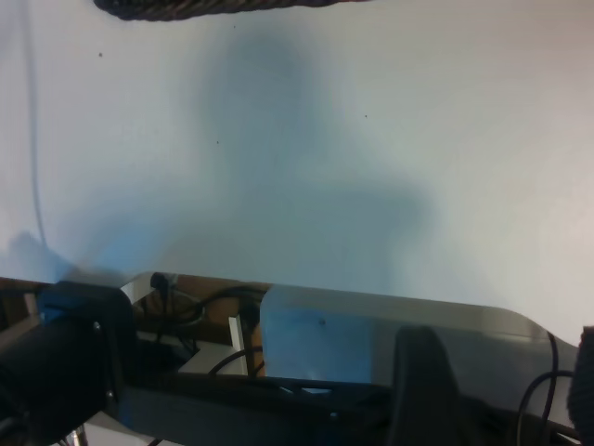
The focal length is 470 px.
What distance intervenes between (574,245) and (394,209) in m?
0.116

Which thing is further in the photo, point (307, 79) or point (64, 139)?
point (64, 139)

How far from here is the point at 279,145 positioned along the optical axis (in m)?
0.388

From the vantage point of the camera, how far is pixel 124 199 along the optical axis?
1.612 ft

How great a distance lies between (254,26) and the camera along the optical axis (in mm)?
373

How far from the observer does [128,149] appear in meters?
0.472

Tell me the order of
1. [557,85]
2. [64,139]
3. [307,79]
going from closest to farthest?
[557,85] → [307,79] → [64,139]

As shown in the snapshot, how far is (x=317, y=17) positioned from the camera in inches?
13.65

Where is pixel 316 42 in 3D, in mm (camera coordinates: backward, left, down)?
(-352, -12, -125)

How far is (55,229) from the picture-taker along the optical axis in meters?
0.560

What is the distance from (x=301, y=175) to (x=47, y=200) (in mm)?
335

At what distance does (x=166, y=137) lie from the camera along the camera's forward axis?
444mm

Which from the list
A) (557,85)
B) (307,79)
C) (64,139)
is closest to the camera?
(557,85)

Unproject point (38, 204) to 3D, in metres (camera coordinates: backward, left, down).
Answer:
(-0.563, 0.306, -0.009)

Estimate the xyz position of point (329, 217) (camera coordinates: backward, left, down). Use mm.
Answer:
(-382, -24, 4)

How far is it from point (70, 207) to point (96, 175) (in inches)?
2.58

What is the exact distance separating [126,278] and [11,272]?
8.44 inches

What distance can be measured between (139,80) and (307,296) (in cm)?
25.1

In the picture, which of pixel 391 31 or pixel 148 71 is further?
pixel 148 71

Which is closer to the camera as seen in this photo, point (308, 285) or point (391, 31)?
point (391, 31)

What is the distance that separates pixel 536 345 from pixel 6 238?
1.989 ft

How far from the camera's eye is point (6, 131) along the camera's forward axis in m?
0.555

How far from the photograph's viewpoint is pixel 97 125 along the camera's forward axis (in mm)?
483
